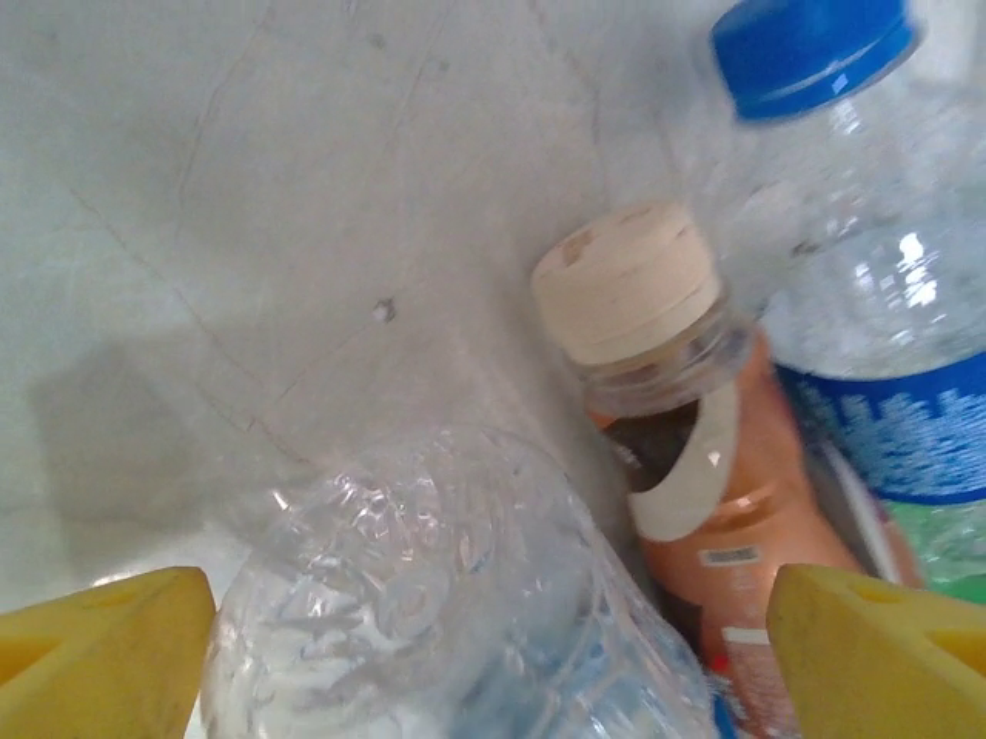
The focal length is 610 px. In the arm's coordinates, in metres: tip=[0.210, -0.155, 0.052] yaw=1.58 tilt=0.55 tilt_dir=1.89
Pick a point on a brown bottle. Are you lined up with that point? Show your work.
Brown bottle: pixel (678, 462)
Spot straight below the gripper: (418, 524)
Offset right in the image ≈ 0.041 m
Offset up in the image ≈ 0.013 m
Image right, in the arm's axes = (cos(yaw), sin(yaw)) = (cos(1.58), sin(1.58)) = (-0.009, 1.000)
Image up, in the arm's axes = (-sin(yaw), cos(yaw)) = (-1.000, -0.009)
Move = offset right · image right + offset up · image up = 0.041 · (-0.009, 1.000) + 0.013 · (-1.000, -0.009) = (-0.013, 0.041) m
Goal = tip + move = (0.210, -0.155) + (-0.013, 0.041) = (0.197, -0.114) m
Distance to move = √((-0.013)² + 0.041²) = 0.043 m
Lined up (within 0.02 m)? 0.043 ≥ 0.02, so no
